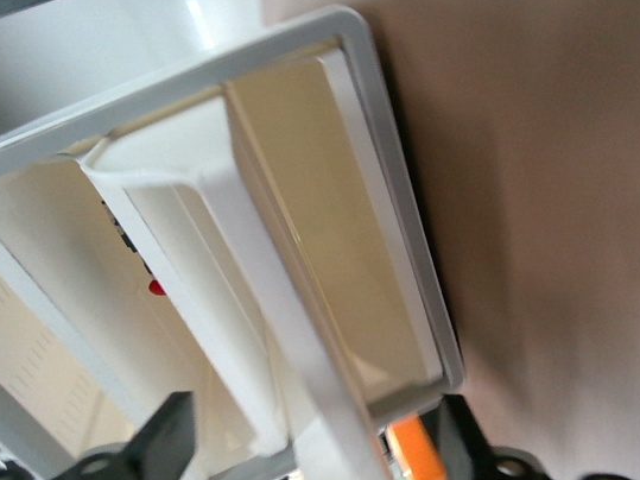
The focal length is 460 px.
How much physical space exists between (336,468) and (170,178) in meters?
0.236

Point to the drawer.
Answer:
(354, 267)

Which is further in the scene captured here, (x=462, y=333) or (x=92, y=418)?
(x=92, y=418)

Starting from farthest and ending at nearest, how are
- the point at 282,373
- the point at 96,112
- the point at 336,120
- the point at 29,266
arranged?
the point at 282,373, the point at 336,120, the point at 29,266, the point at 96,112

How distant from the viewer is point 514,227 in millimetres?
177

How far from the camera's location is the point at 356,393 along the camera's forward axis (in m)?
0.215

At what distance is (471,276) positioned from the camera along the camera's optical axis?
0.806ft

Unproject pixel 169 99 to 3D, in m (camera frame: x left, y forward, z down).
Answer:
(0.073, 0.228, -0.068)

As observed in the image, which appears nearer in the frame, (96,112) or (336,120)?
(96,112)

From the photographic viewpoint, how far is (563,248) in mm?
149

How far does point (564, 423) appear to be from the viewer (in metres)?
0.201

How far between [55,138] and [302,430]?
10.09 inches

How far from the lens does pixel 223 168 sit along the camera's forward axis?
15.3 cm

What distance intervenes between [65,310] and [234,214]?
16.3 cm

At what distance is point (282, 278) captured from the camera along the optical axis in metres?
0.171

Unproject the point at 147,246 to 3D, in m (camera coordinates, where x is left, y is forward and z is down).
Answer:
(0.095, 0.260, 0.004)

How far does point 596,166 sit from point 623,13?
39mm

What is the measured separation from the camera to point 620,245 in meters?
0.121
